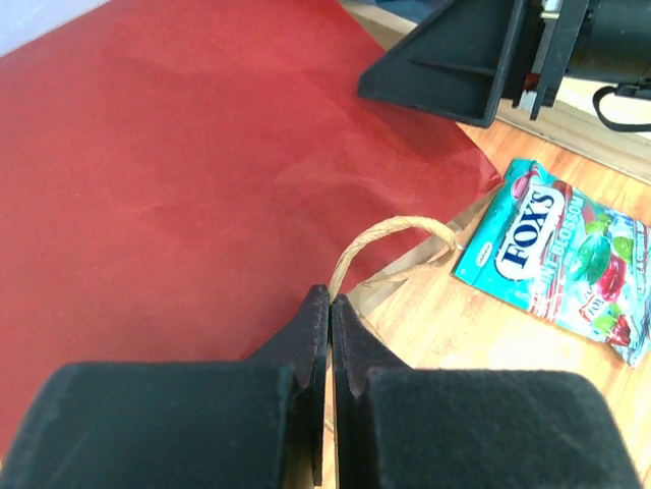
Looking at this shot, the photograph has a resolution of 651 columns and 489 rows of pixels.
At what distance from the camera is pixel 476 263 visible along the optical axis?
0.353m

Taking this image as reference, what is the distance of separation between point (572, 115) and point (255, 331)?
0.344 metres

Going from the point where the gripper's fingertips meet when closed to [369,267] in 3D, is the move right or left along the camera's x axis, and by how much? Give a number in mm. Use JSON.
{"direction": "right", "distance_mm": 20}

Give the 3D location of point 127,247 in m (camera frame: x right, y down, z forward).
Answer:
(-0.101, -0.001, 0.195)

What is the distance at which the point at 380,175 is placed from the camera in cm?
21.7

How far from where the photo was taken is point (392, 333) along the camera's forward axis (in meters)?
0.337

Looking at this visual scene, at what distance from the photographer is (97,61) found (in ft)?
0.760

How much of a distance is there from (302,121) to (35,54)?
0.546 feet

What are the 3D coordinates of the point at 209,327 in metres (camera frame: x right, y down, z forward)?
(-0.058, 0.037, 0.186)

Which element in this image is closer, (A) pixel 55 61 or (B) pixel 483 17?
(B) pixel 483 17

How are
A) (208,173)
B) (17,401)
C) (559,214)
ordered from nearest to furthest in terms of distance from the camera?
1. (17,401)
2. (208,173)
3. (559,214)

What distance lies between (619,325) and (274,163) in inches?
12.48

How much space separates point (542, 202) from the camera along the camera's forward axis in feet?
1.160

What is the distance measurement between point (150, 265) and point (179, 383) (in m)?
0.176

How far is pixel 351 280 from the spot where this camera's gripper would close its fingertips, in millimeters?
51

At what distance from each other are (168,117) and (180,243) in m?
0.076

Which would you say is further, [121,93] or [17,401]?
[121,93]

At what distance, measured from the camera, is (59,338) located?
176 millimetres

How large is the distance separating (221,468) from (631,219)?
42.5 cm

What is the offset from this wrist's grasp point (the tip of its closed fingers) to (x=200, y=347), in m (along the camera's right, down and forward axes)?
(-0.060, 0.027, 0.033)

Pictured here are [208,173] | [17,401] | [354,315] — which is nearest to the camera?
[354,315]

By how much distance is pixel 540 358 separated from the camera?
0.342 metres

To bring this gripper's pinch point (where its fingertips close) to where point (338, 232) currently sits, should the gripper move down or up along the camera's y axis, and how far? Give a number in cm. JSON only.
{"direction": "up", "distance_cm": 2.6}

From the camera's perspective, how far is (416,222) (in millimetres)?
136

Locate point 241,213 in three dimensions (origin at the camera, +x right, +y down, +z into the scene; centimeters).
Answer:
(-4.7, -1.8, 20.6)

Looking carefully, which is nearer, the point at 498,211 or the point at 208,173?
the point at 208,173

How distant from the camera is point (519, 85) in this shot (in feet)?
0.621
